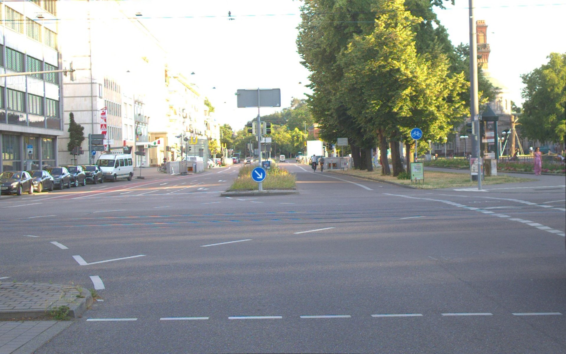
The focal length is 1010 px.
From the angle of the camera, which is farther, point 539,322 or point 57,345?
point 539,322

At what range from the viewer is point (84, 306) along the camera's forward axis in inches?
399

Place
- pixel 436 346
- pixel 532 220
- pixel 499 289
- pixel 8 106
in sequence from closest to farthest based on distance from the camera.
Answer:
pixel 436 346
pixel 499 289
pixel 532 220
pixel 8 106

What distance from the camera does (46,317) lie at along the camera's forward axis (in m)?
9.81

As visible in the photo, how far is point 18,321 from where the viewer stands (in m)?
9.81

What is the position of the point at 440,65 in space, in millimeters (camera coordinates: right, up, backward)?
(9547, 6375, -60418)

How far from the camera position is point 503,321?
384 inches

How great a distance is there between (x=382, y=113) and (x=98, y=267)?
46685mm

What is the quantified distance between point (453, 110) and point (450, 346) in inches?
2061

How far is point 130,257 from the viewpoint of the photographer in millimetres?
15931

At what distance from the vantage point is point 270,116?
152 ft

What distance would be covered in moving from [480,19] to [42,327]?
4568cm

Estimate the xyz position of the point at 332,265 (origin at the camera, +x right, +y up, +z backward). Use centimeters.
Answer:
(74, -133, -1470)

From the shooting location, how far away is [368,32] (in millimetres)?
68640

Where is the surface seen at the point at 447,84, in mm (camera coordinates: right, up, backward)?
(9408, 4959, -56961)

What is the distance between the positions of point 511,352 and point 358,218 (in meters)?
15.6

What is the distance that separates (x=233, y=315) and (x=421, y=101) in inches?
2018

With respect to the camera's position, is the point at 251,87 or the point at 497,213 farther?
the point at 251,87

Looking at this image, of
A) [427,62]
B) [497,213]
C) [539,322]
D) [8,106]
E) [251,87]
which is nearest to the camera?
[539,322]

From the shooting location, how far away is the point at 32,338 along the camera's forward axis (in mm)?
8826

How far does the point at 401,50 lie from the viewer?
58341 millimetres

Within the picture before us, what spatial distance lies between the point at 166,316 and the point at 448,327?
9.18 ft

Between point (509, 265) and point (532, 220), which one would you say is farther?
point (532, 220)
